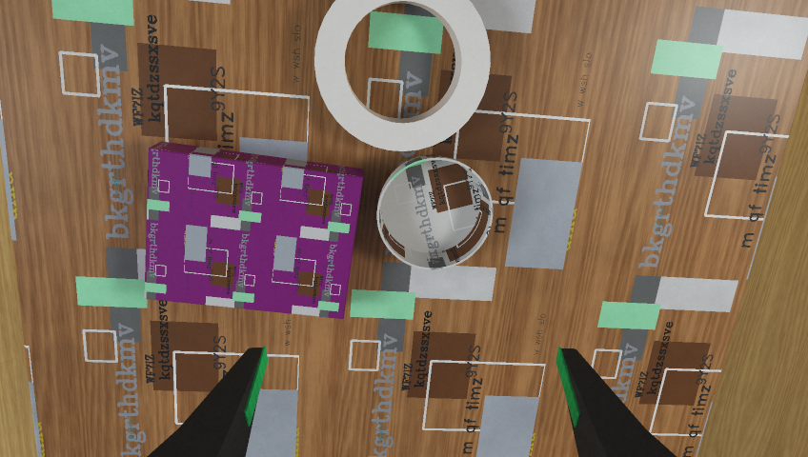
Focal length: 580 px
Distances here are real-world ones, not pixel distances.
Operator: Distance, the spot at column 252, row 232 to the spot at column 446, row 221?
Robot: 13.8 cm
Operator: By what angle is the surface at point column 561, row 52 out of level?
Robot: 0°
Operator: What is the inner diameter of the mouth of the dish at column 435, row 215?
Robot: 7.8 cm
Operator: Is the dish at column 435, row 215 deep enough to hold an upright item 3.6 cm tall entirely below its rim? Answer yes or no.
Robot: No
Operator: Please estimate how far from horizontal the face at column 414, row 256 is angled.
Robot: 83°
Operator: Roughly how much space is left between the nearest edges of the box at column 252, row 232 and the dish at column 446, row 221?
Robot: 1.2 cm
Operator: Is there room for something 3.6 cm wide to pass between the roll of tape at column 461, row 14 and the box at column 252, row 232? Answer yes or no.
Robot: No
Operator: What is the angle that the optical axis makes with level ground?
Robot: 71°
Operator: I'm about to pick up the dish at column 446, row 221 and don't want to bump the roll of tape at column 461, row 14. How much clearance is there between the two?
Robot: 0.6 cm
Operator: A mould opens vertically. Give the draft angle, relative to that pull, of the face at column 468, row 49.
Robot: 90°
